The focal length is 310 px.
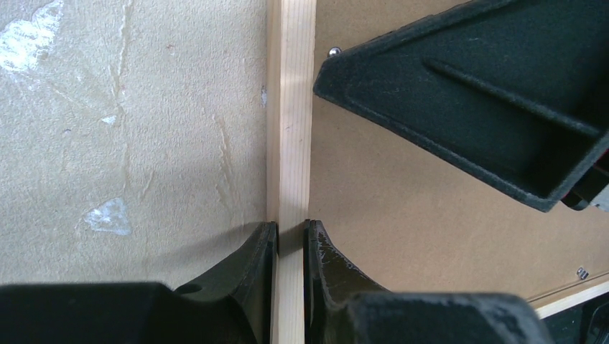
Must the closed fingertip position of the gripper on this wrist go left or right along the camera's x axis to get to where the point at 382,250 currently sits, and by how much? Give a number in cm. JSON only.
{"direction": "right", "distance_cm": 5.3}

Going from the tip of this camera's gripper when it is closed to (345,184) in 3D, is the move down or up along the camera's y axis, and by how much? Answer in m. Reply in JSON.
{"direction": "up", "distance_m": 0.020}

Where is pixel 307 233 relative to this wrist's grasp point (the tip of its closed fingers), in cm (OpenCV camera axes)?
(0.7, -0.2, -2.6)

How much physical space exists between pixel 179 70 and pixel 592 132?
0.456ft

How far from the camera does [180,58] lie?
12.4 centimetres

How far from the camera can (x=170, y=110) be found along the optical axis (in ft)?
0.420

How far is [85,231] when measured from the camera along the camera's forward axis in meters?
0.128

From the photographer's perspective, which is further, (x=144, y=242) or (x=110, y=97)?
(x=144, y=242)

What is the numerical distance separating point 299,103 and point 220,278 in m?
0.079

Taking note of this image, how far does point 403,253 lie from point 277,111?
127mm

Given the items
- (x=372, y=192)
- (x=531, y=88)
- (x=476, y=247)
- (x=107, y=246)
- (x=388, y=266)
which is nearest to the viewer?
(x=531, y=88)

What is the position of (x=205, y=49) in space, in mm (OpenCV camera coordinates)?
(-43, -52, 127)

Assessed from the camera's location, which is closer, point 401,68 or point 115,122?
point 401,68

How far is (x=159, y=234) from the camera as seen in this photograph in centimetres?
14.0

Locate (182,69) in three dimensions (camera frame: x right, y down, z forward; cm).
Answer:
(-5.2, -4.3, 12.6)

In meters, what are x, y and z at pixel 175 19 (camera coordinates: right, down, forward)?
(-0.052, -0.061, 0.120)

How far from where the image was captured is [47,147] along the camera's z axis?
11.5cm

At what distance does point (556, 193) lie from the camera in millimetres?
87

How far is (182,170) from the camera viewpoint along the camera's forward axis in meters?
0.136

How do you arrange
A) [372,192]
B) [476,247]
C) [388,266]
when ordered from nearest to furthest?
[372,192] < [388,266] < [476,247]

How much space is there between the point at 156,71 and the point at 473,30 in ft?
0.373

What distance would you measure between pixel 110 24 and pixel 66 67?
0.073 feet

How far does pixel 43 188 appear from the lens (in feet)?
0.387

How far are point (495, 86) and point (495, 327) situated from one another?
0.268ft

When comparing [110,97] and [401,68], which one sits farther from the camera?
[110,97]

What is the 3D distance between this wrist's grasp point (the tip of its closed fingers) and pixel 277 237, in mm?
15

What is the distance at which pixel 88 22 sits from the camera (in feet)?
0.359
